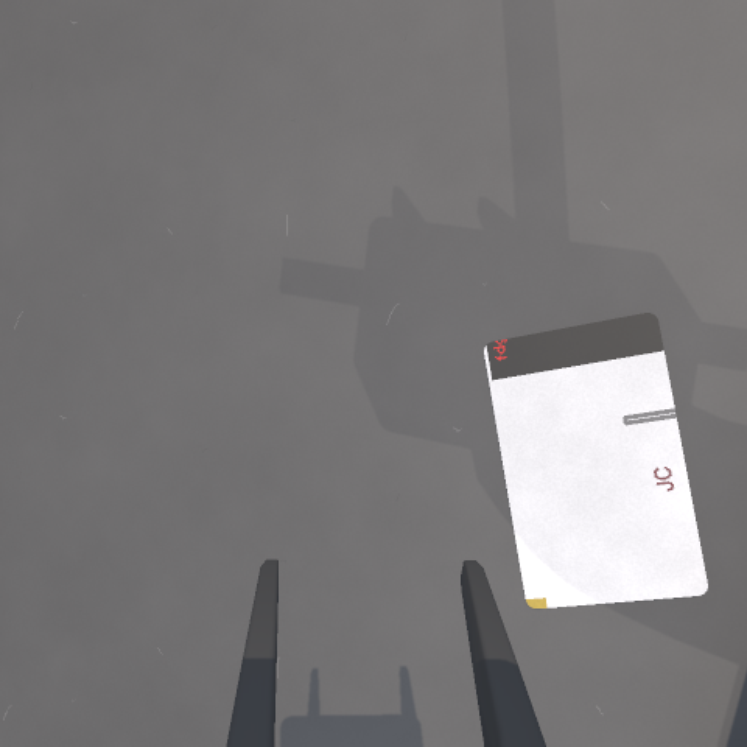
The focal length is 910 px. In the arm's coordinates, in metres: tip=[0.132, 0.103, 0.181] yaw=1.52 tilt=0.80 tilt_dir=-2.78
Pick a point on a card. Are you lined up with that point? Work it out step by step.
Card: pixel (595, 464)
Spot straight below the gripper: (543, 476)
Offset right in the picture ≈ 0.016 m
Offset up in the picture ≈ 0.005 m
Picture right, in the arm's axes = (cos(yaw), sin(yaw)) = (cos(1.52), sin(1.52)) = (0.051, 0.999)
Picture up, in the arm's axes = (-sin(yaw), cos(yaw)) = (-0.999, 0.051)
Move = offset right × picture right + offset up × picture up = 0.016 × (0.051, 0.999) + 0.005 × (-0.999, 0.051) = (-0.004, 0.016) m
New position = tip + move = (0.132, 0.103) + (-0.004, 0.016) = (0.128, 0.119) m
Length of the move = √((-0.004)² + 0.016²) = 0.016 m
Lined up (within 0.02 m)? 0.016 < 0.02, so yes
